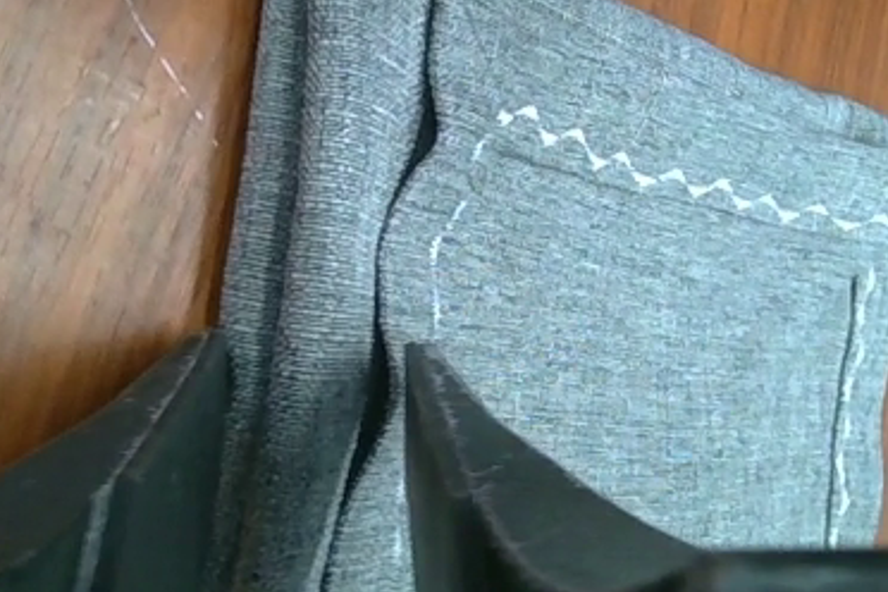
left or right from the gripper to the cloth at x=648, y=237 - Right
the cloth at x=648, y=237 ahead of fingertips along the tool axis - 6.1 centimetres
